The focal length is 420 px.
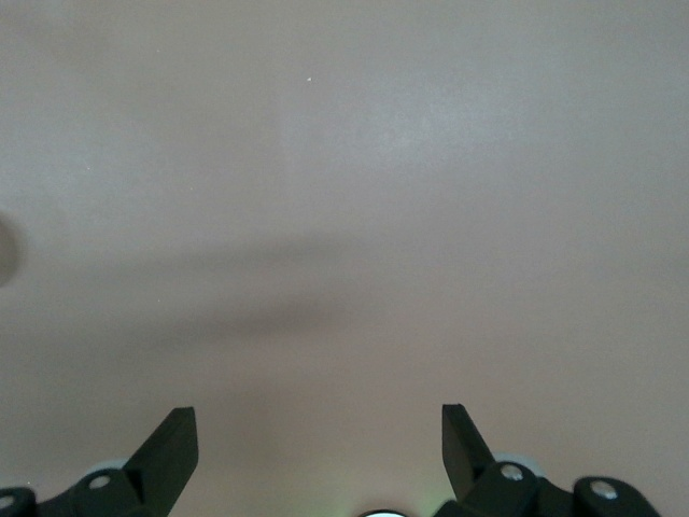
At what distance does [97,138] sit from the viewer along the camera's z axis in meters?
0.586

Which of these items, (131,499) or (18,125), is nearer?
(131,499)

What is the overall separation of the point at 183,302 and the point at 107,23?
0.397m

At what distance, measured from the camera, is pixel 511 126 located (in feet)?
1.854

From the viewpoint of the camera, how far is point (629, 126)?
0.560 m

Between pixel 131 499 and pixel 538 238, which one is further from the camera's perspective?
pixel 538 238

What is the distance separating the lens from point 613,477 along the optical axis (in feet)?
2.165

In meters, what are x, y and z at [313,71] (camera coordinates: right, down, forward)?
(-0.045, -0.254, 0.560)

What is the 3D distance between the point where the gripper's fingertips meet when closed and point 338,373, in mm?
491

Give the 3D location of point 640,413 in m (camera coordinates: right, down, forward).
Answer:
(0.453, 0.237, 0.638)

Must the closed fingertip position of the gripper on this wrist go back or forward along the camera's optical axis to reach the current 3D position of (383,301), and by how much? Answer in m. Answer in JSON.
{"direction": "forward", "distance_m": 0.454}

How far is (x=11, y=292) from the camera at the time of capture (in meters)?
0.634

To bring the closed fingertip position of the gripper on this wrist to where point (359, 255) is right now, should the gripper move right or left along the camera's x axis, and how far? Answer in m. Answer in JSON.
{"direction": "right", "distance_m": 0.028}

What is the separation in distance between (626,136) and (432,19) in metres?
0.306

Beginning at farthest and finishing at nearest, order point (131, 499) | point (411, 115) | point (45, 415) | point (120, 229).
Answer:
point (45, 415)
point (120, 229)
point (411, 115)
point (131, 499)

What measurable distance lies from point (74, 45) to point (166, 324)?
409 millimetres

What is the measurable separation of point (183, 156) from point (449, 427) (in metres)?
0.558

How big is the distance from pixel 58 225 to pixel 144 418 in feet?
1.075

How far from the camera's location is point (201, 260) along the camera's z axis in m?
0.615

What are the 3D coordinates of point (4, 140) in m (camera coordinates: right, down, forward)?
(-0.489, -0.171, 0.590)

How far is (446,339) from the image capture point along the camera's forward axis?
0.626m

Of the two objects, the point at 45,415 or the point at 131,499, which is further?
the point at 45,415

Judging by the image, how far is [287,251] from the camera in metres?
0.608

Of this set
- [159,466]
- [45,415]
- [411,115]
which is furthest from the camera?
[45,415]

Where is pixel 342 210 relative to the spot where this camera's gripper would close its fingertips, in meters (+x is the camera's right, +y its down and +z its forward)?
(0.005, -0.130, 0.430)

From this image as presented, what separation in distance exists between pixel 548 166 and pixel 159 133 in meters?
0.544

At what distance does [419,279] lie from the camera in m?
0.610
